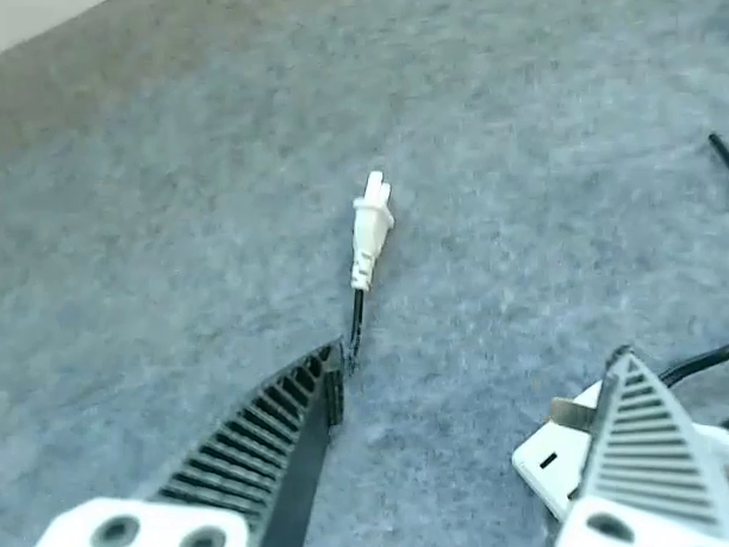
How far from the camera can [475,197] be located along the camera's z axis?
9.57 inches

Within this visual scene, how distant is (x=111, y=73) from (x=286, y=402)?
33.4cm

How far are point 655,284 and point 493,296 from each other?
0.060 meters

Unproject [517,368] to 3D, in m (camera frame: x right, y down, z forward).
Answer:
(0.058, 0.036, 0.204)

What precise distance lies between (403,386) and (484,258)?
2.53 inches

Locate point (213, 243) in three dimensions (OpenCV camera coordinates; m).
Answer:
(-0.076, -0.015, 0.271)

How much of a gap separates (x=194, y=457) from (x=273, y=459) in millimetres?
13

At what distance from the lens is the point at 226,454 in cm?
9.1

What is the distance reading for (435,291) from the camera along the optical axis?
0.748 ft

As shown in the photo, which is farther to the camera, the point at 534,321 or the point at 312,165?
the point at 312,165

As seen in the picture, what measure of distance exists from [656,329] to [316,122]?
192mm

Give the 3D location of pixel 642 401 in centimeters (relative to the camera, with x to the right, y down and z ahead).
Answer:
(5.3, 2.4, 10.2)

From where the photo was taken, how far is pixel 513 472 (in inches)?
7.46

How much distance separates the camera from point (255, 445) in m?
0.095

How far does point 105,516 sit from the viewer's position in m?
0.074

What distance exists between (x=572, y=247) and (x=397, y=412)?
3.83 inches

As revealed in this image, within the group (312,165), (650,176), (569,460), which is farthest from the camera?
(312,165)

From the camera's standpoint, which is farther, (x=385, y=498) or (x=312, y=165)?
(x=312, y=165)

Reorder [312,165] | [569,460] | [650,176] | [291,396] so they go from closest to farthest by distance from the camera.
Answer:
[291,396] < [569,460] < [650,176] < [312,165]

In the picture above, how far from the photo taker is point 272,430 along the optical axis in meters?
0.100

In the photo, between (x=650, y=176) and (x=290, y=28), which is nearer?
(x=650, y=176)

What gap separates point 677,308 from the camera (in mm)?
198

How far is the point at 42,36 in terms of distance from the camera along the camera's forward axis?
0.405 metres
